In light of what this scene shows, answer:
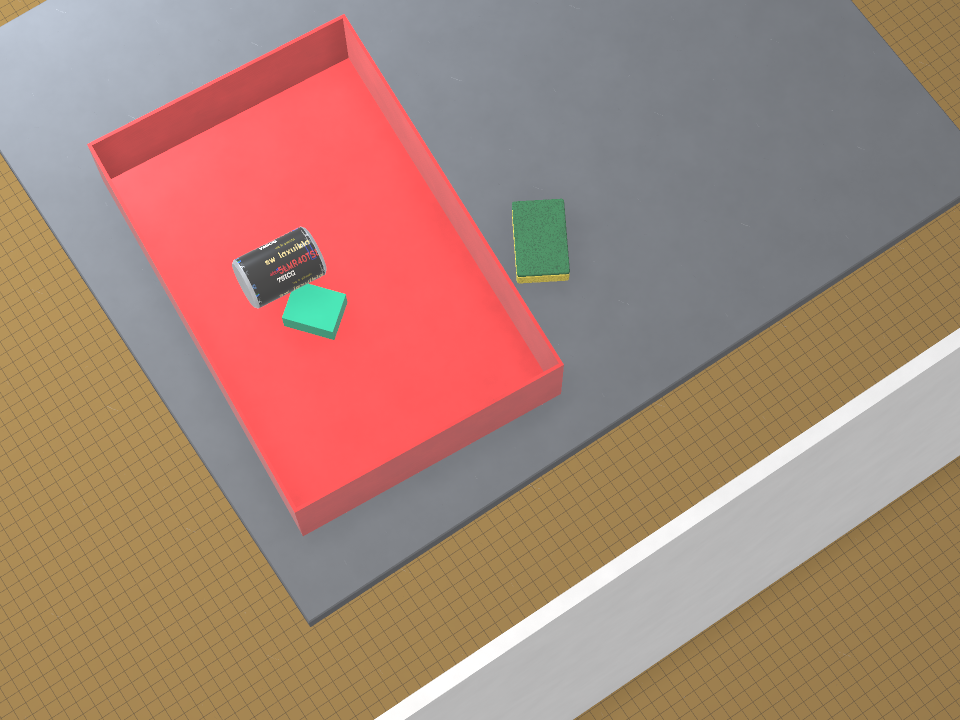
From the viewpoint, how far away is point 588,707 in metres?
3.30

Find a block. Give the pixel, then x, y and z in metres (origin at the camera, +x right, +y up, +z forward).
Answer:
(315, 310), at (-0.225, 0.068, 2.749)

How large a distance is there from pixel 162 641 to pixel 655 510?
859 millimetres

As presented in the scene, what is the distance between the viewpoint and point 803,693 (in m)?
3.32

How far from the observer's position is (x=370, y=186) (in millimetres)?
2846

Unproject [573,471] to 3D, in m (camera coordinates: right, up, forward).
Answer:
(0.161, -0.191, 3.451)

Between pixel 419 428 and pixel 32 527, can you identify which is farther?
pixel 32 527

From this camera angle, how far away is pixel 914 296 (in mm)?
3554

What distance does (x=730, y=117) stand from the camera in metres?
2.88

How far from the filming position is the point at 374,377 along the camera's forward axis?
2750 mm

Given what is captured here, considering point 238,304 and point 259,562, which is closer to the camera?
point 238,304

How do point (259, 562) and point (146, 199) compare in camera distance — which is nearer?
point (146, 199)

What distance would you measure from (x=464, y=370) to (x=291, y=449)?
0.851 feet

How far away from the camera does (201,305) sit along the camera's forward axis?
9.145 feet

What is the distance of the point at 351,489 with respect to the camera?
102.77 inches

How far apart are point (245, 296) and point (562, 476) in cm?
85.6

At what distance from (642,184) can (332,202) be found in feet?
1.44

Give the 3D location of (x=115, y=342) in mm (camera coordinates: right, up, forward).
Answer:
(-641, 31, 3535)
